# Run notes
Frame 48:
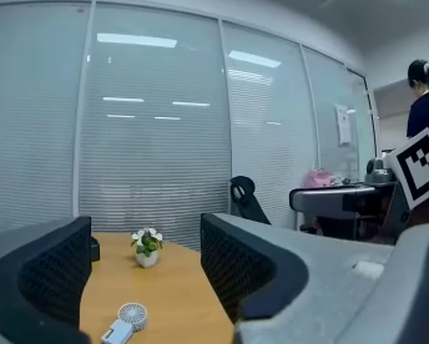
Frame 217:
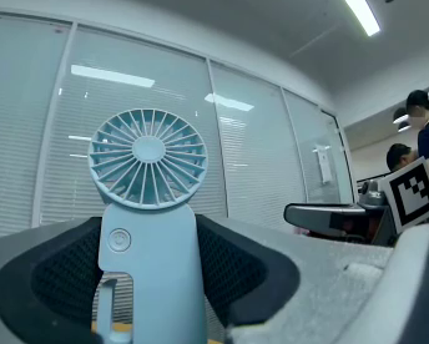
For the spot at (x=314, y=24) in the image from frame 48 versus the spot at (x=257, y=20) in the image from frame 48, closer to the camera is the spot at (x=257, y=20) in the image from frame 48.
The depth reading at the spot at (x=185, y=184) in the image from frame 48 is 4.4 ft.
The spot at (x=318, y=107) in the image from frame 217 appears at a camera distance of 9.4 ft.
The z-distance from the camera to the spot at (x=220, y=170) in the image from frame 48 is 4.8 ft.
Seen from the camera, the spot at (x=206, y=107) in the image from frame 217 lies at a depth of 4.5 ft.
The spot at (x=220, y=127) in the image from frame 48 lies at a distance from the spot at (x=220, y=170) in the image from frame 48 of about 1.0 ft.
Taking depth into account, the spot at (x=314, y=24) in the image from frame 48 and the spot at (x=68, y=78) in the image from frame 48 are 10.1 ft apart.
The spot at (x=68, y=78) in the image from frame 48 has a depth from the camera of 2.8 ft.
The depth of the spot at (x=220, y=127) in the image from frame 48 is 4.7 ft.
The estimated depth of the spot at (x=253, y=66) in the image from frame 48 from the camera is 5.2 ft.
